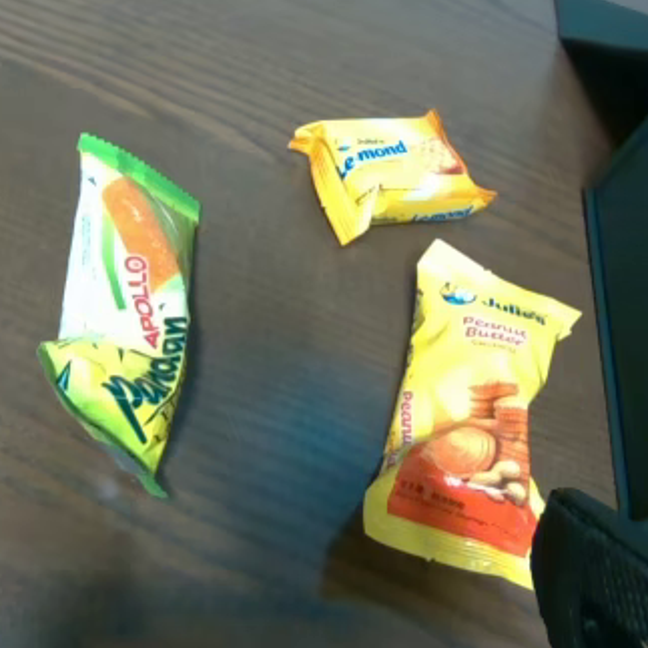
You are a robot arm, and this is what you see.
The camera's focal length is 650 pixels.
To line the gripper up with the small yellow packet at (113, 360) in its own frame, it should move 3 centimeters left and 3 centimeters down.
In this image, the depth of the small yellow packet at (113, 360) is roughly 20 centimeters.
